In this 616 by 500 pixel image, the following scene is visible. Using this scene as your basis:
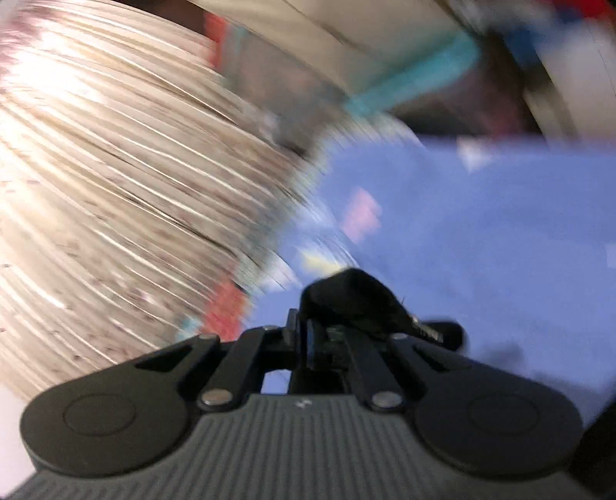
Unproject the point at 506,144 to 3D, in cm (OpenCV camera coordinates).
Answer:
(32.1, -15.9, 34.0)

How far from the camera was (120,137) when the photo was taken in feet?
3.419

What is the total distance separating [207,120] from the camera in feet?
3.750

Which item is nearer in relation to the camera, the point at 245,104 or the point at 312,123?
the point at 312,123

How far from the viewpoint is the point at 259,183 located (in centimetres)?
129.5

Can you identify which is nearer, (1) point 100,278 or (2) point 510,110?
(2) point 510,110

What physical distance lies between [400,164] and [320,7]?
0.318m

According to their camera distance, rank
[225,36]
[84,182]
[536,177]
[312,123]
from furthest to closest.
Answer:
[84,182] → [312,123] → [225,36] → [536,177]

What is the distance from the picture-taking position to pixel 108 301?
3.670 feet

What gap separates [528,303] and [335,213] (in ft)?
1.359

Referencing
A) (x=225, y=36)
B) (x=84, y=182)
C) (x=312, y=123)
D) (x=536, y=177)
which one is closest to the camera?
(x=536, y=177)

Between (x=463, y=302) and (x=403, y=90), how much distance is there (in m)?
0.351

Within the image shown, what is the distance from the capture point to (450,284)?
0.347 m

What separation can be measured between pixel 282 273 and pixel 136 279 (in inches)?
34.92

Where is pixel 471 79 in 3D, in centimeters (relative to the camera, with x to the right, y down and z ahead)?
(25.1, -24.7, 31.2)

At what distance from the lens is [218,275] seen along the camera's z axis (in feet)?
4.254

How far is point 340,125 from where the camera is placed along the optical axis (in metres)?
0.683

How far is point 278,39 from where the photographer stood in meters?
0.418

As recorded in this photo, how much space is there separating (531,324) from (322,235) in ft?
1.423

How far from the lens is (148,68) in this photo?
1.012 metres

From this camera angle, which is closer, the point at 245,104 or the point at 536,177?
the point at 536,177

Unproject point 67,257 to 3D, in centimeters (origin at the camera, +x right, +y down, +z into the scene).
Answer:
(-110.4, 5.2, 103.5)

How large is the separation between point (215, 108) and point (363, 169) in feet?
2.932
